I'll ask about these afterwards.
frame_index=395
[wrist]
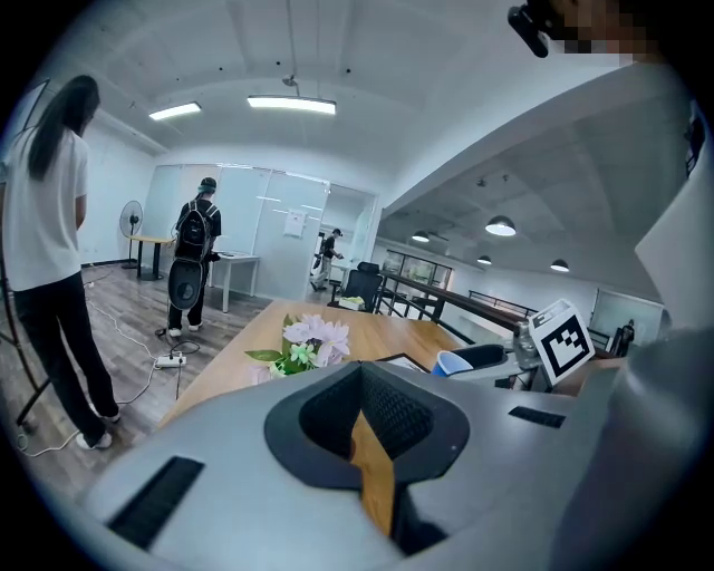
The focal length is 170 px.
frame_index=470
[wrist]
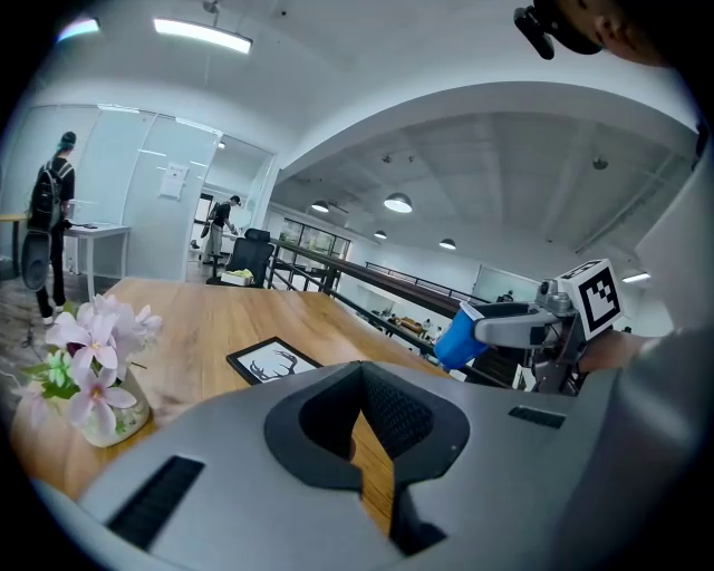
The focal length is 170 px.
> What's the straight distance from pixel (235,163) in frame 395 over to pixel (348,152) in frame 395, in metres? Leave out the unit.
2.22
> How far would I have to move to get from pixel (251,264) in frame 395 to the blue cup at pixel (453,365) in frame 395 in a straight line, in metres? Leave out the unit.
3.34
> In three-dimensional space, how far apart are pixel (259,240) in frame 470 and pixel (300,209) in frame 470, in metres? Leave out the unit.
4.01
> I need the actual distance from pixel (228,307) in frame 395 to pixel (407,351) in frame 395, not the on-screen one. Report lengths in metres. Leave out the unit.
2.72
